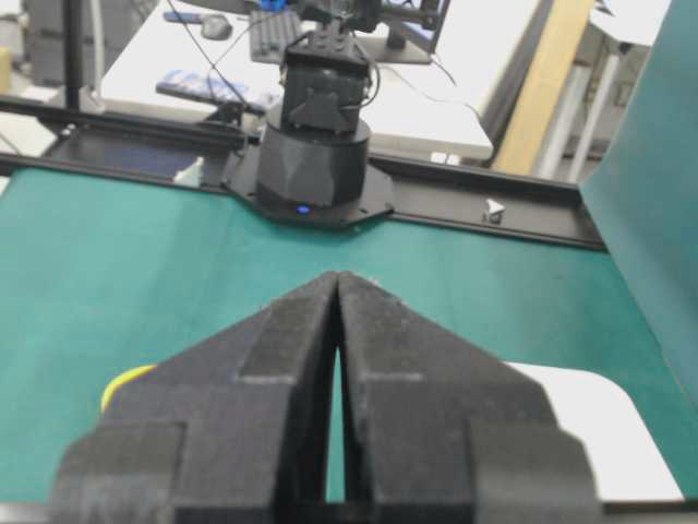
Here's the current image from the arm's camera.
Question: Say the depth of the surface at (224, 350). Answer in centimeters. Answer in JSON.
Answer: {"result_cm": 10.2}

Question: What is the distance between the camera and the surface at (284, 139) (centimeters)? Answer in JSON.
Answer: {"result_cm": 73.9}

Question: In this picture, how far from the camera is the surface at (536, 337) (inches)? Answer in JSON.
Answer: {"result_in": 26.2}

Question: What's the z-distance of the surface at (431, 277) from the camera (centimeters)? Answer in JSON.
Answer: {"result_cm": 72.4}

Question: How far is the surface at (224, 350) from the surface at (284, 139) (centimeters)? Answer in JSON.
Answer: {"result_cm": 65.6}

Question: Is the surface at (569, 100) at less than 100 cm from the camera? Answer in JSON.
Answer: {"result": false}

